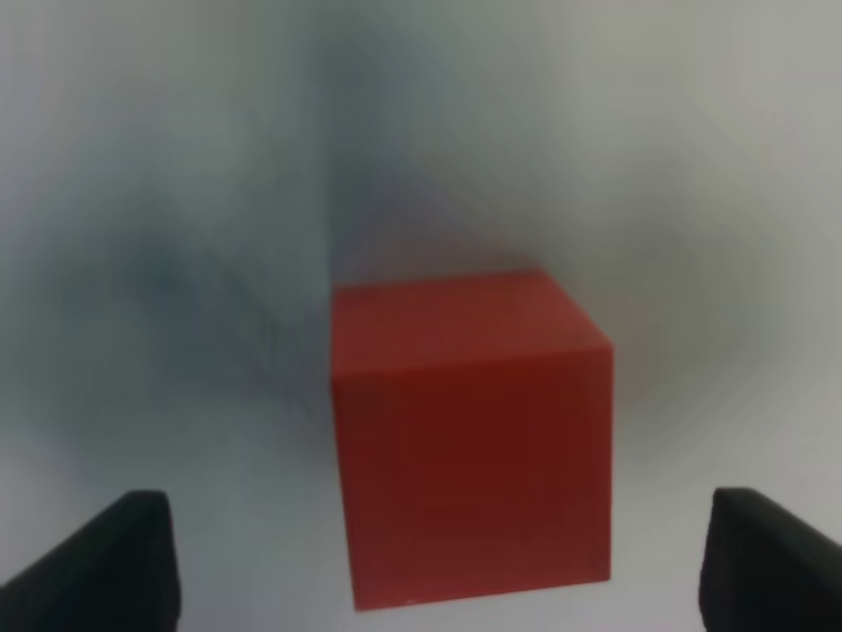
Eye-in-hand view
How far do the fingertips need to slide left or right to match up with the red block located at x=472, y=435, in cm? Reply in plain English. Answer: It comes to 0.3 cm to the right.
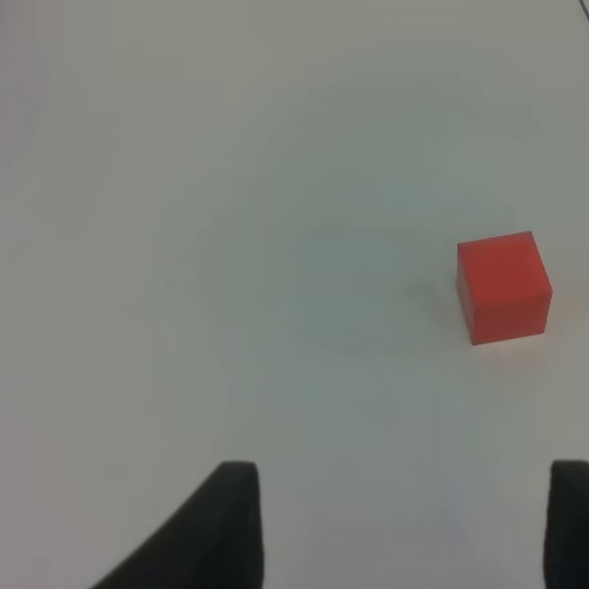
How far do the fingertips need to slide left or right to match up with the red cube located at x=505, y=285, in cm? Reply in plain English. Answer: It comes to 5.4 cm to the right.
